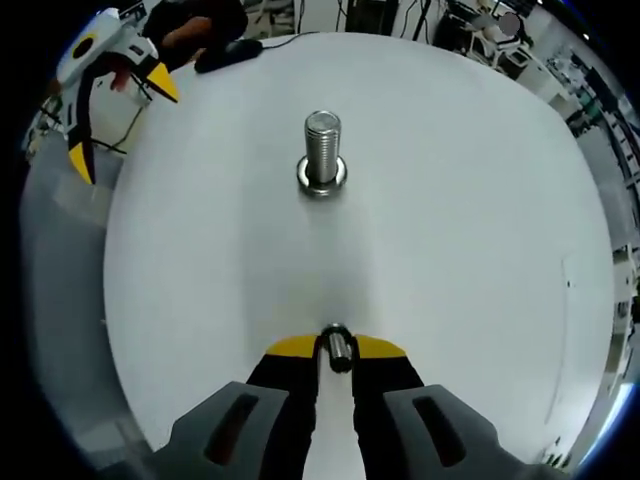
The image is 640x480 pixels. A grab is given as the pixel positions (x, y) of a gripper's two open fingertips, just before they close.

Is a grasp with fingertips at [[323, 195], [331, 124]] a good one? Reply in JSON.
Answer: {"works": true}

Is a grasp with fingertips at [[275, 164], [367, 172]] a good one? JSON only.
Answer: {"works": true}

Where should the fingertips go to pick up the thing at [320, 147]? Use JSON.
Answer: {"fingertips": [[296, 143], [352, 168]]}

